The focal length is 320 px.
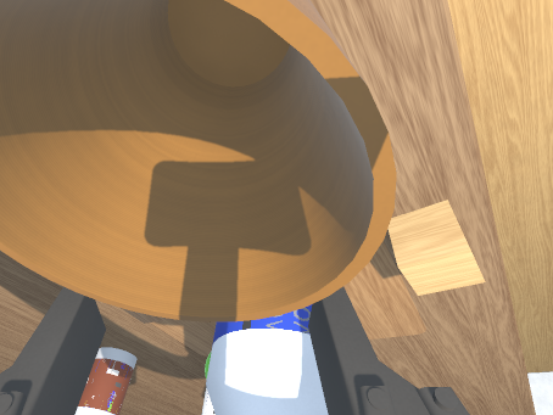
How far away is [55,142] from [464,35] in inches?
39.96

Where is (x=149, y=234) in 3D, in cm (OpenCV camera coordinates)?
(-3.9, 0.8, 9.5)

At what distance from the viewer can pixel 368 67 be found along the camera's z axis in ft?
0.487

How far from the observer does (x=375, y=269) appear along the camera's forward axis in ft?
0.847

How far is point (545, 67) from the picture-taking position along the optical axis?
2.999ft

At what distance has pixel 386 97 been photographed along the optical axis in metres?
0.159

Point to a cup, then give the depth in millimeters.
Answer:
[139,115], 111 millimeters

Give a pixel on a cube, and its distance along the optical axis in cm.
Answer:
(433,250), 18.9 cm

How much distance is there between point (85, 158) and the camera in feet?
0.287

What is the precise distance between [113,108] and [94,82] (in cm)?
1.1

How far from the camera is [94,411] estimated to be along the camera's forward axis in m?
0.375

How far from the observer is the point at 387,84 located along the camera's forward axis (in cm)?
15.4

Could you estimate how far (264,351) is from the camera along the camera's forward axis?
0.402ft

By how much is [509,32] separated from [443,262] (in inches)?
36.41

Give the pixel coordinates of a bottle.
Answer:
[271,405]

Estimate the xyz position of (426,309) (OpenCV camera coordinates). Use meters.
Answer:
(0.126, 0.088, 0.298)
